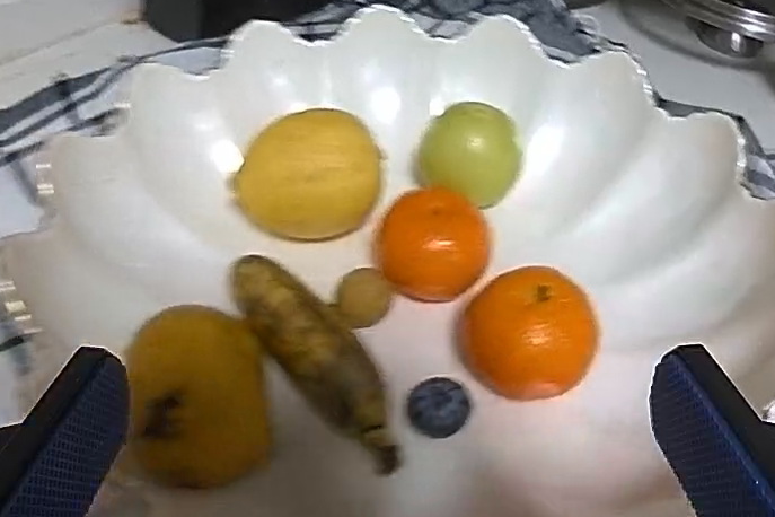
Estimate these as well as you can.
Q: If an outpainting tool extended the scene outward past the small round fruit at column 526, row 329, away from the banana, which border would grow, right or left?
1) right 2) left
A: 1
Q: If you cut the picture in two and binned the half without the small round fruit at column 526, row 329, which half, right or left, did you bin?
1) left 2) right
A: 1
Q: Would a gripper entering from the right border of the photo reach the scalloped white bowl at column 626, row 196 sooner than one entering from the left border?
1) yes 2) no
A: 1
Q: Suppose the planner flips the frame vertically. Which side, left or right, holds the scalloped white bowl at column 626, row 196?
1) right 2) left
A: 1
